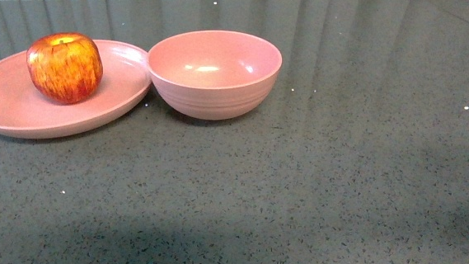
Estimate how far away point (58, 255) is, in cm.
20.8
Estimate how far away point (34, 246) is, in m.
0.21
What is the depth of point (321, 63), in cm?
43.8
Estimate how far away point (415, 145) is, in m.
0.29
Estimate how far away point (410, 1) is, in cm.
69.1
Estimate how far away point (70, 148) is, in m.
0.29
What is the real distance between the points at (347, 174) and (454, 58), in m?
0.32
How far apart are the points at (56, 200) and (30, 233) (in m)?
0.03
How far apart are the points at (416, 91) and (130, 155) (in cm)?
33.3
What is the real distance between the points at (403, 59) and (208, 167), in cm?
34.7
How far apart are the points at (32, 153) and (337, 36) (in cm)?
46.7
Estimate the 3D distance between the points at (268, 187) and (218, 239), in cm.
6.2
